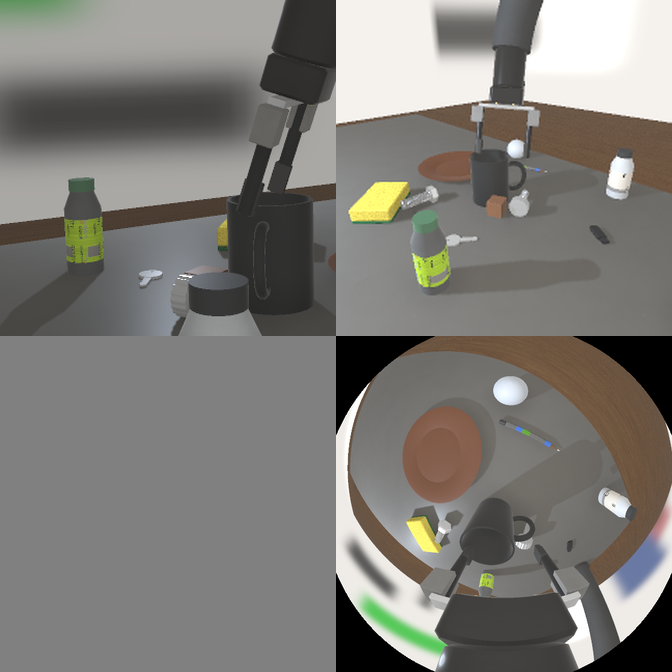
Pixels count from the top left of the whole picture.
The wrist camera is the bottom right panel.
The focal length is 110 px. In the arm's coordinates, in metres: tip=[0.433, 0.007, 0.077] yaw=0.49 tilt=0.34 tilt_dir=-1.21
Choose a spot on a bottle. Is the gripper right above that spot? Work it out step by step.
Bottle: at (486, 583)
Going straight down, the gripper lands at: (505, 516)
Error right in the picture ≈ -0.055 m
Error up in the picture ≈ -0.213 m
Picture right, in the arm's axes = (cos(yaw), sin(yaw)) = (cos(0.49), sin(0.49)) = (0.882, 0.471)
Picture up, in the arm's axes = (-sin(yaw), cos(yaw)) = (-0.471, 0.882)
Move = error right × picture right + error up × picture up = -0.055 × (0.882, 0.471) + (-0.213) × (-0.471, 0.882) = (0.052, -0.214) m
New position = tip + move = (0.433, 0.007) + (0.052, -0.214) = (0.485, -0.207) m
Distance to move = √(0.052² + (-0.214)²) = 0.220 m
Lined up (within 0.02 m)? 0.220 ≥ 0.02, so no
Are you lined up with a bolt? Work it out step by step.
Bolt: at (526, 543)
Going straight down, the gripper lands at: (505, 516)
Error right in the picture ≈ 0.045 m
Error up in the picture ≈ -0.049 m
Picture right, in the arm's axes = (cos(yaw), sin(yaw)) = (cos(0.49), sin(0.49)) = (0.882, 0.471)
Picture up, in the arm's axes = (-sin(yaw), cos(yaw)) = (-0.471, 0.882)
Move = error right × picture right + error up × picture up = 0.045 × (0.882, 0.471) + (-0.049) × (-0.471, 0.882) = (0.063, -0.022) m
New position = tip + move = (0.433, 0.007) + (0.063, -0.022) = (0.496, -0.015) m
Distance to move = √(0.063² + (-0.022)²) = 0.067 m
Lined up (within 0.02 m)? 0.067 ≥ 0.02, so no
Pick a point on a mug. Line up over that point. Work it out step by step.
Mug: at (491, 540)
Going straight down, the gripper lands at: (505, 516)
Error right in the picture ≈ -0.029 m
Error up in the picture ≈ -0.038 m
Picture right, in the arm's axes = (cos(yaw), sin(yaw)) = (cos(0.49), sin(0.49)) = (0.882, 0.471)
Picture up, in the arm's axes = (-sin(yaw), cos(yaw)) = (-0.471, 0.882)
Move = error right × picture right + error up × picture up = -0.029 × (0.882, 0.471) + (-0.038) × (-0.471, 0.882) = (-0.008, -0.047) m
New position = tip + move = (0.433, 0.007) + (-0.008, -0.047) = (0.425, -0.040) m
Distance to move = √((-0.008)² + (-0.047)²) = 0.048 m
Lined up already (within 0.02 m)? 0.048 ≥ 0.02, so no
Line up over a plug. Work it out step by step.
Plug: at (569, 545)
Going straight down, the gripper lands at: (505, 516)
Error right in the picture ≈ 0.181 m
Error up in the picture ≈ -0.094 m
Picture right, in the arm's axes = (cos(yaw), sin(yaw)) = (cos(0.49), sin(0.49)) = (0.882, 0.471)
Picture up, in the arm's axes = (-sin(yaw), cos(yaw)) = (-0.471, 0.882)
Move = error right × picture right + error up × picture up = 0.181 × (0.882, 0.471) + (-0.094) × (-0.471, 0.882) = (0.204, 0.002) m
New position = tip + move = (0.433, 0.007) + (0.204, 0.002) = (0.637, 0.009) m
Distance to move = √(0.204² + 0.002²) = 0.204 m
Lined up already (within 0.02 m)? 0.204 ≥ 0.02, so no
